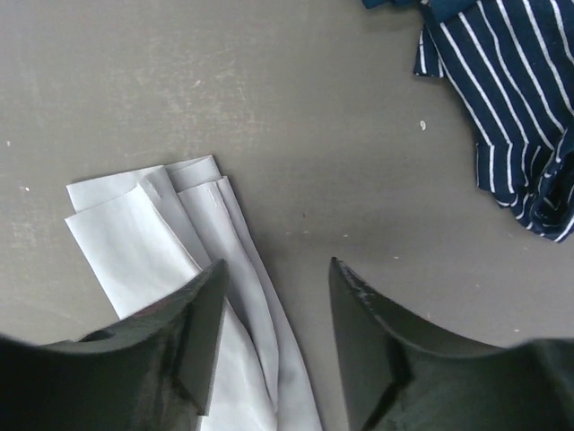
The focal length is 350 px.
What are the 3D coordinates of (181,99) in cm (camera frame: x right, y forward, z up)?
(-4.5, 15.0, 5.1)

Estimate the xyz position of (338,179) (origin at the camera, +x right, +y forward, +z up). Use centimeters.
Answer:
(2.4, 16.0, 1.8)

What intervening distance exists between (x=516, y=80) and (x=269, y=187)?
10.6 centimetres

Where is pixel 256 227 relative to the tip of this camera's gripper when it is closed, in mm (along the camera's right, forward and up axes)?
(-11, 20, 16)

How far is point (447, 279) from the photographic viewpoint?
177 mm

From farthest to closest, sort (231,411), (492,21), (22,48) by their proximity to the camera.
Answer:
(231,411)
(22,48)
(492,21)

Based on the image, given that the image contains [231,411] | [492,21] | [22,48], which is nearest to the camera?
[492,21]

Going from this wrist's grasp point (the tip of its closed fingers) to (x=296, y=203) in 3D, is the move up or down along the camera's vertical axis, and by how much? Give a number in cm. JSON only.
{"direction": "up", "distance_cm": 2.7}

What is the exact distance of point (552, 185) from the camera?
136mm

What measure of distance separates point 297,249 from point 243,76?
8.2cm

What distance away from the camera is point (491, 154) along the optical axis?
14.5 cm

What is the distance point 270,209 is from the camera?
166 mm

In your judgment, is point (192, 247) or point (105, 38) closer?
point (105, 38)

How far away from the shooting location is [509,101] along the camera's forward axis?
0.135 meters

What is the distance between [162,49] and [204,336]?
0.377 ft

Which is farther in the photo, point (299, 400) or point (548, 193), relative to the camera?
point (299, 400)

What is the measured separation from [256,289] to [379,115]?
0.099 metres

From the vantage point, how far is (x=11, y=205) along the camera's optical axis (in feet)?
0.552

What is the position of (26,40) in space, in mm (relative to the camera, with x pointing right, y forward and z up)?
(-107, 143, 73)

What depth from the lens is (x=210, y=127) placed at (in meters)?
0.154

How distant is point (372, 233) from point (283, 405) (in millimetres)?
119

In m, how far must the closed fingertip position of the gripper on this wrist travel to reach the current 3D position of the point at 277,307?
0.043

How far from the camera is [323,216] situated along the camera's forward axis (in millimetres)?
167

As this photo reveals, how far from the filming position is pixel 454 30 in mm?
126

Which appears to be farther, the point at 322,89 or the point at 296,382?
the point at 296,382

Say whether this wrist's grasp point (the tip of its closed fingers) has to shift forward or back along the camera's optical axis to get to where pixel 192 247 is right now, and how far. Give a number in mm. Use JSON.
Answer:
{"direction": "forward", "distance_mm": 22}

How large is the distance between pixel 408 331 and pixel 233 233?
106mm
